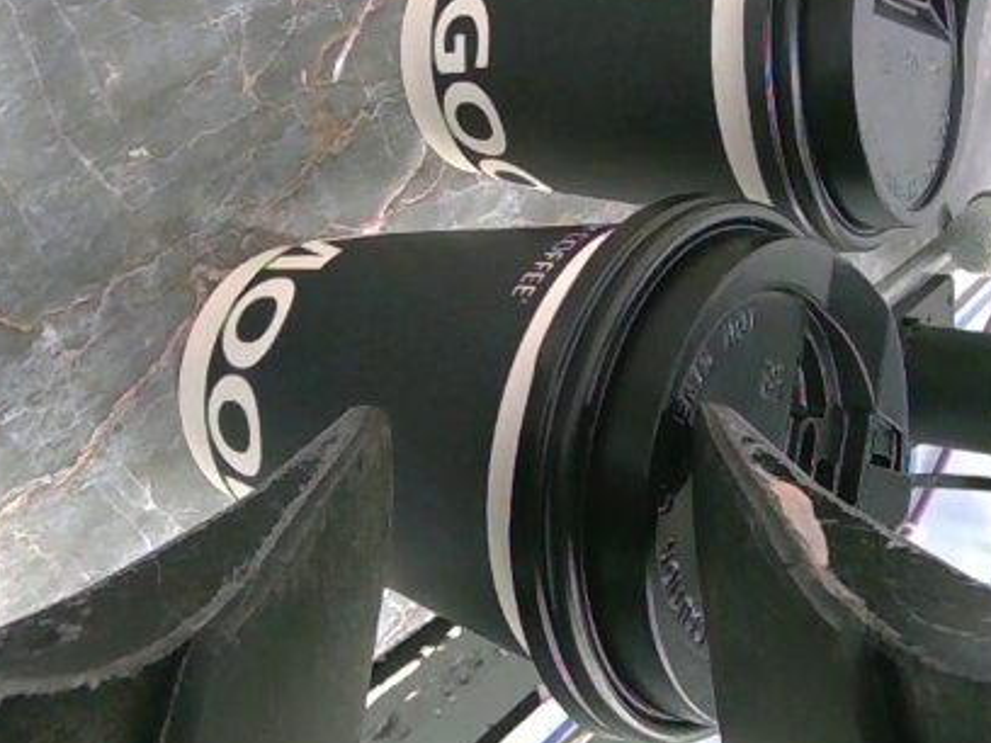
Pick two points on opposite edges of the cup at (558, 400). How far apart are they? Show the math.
True size ≈ 7.5 cm
Edge pixels: (425, 605), (690, 200)
Size in pixels = √((690 - 425)² + (605 - 200)²) = 484 px
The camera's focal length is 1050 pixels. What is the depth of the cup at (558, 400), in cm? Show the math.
Distance from the camera = focal length · true size / size in pixels = 1050 · 7.5 / 484 = 16.3 cm
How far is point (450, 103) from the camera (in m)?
0.253
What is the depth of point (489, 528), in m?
0.147
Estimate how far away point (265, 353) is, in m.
0.193
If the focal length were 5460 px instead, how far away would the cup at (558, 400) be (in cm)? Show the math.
Distance from the camera = focal length · true size / size in pixels = 5460 · 7.5 / 484 = 84.6 cm
